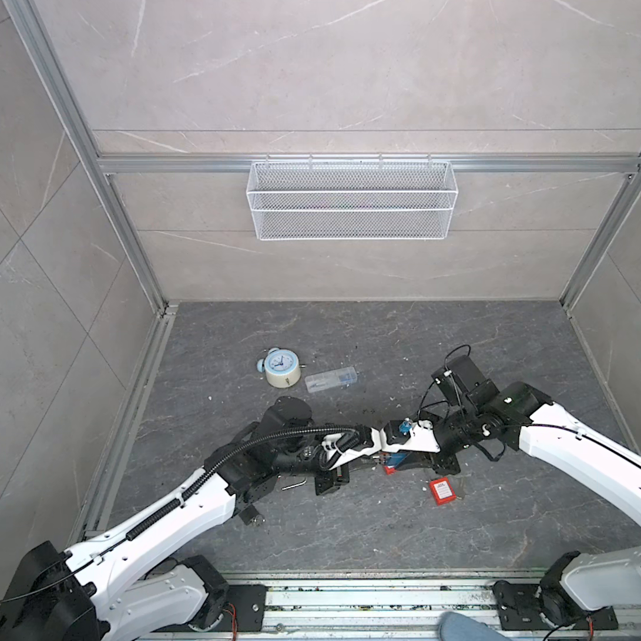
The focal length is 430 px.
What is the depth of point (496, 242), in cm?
112.0
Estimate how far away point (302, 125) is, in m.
0.889
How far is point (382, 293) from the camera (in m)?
1.263
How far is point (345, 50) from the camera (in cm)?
78.1
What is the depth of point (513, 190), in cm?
100.7
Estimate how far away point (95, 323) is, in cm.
95.7
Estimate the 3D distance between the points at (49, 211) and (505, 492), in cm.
105.1
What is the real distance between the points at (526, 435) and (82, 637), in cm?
52.2
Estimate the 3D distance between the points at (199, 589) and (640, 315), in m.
1.046
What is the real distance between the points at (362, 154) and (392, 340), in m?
0.466
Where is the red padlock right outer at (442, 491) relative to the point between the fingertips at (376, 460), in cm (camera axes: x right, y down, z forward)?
14.5, 10.4, 14.6
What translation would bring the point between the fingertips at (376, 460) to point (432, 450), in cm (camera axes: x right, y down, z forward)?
8.2, -3.4, -6.2
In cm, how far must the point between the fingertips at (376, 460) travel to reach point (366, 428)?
12.8
